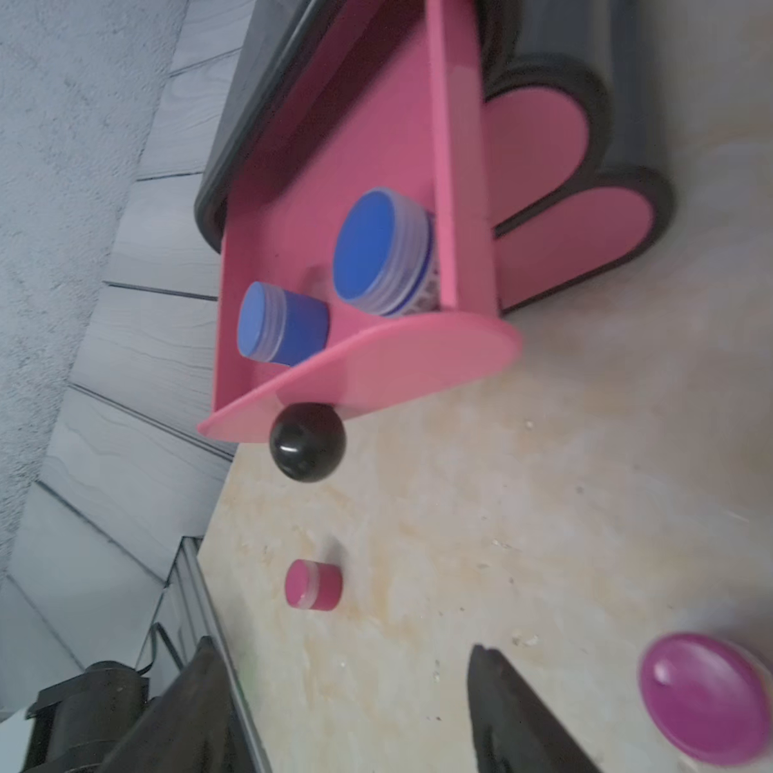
From one end to the other, the blue can located at (286,320) is roughly 39 millimetres.
